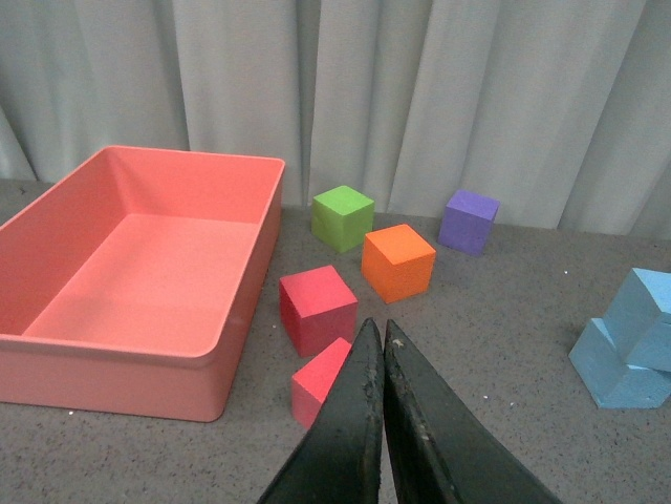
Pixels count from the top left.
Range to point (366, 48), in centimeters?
51.2 cm.

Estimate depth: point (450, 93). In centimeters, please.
53.2 cm.

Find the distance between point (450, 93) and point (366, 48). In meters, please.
0.120 m.

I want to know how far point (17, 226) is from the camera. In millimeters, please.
404 mm.

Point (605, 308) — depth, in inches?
20.0 in.

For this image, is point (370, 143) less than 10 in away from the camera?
Nope.

